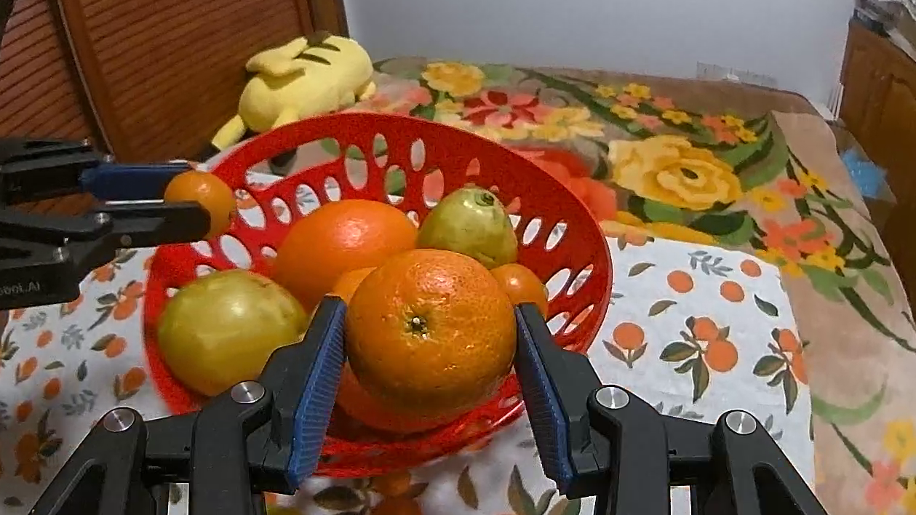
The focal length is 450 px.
Can I get the width of the large orange at pixel (430, 319)? Roughly is fine. Tell me briefly.
Answer: Close to 43 mm.
between the large orange at pixel (430, 319) and the smaller orange at pixel (204, 188) which is further from camera
Tell me briefly.
Answer: My answer is the smaller orange.
What's the depth to the orange-print cloth at pixel (696, 332)? Roughly is fine. Tell me briefly.
Answer: Roughly 245 mm from the viewpoint.
